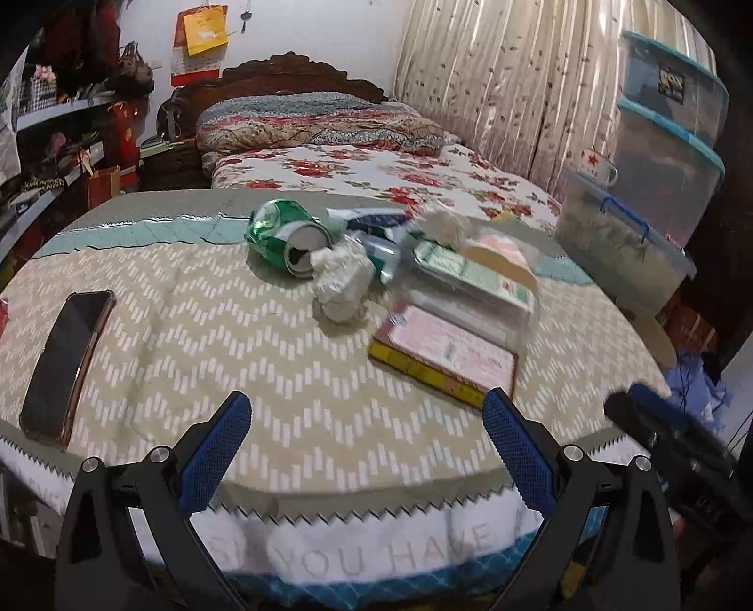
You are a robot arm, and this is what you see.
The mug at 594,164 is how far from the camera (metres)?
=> 0.520 metres.
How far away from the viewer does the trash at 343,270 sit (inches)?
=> 9.3 inches.
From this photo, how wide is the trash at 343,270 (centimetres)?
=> 5.6 centimetres.
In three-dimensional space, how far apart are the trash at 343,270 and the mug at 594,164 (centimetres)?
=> 78.6 centimetres.
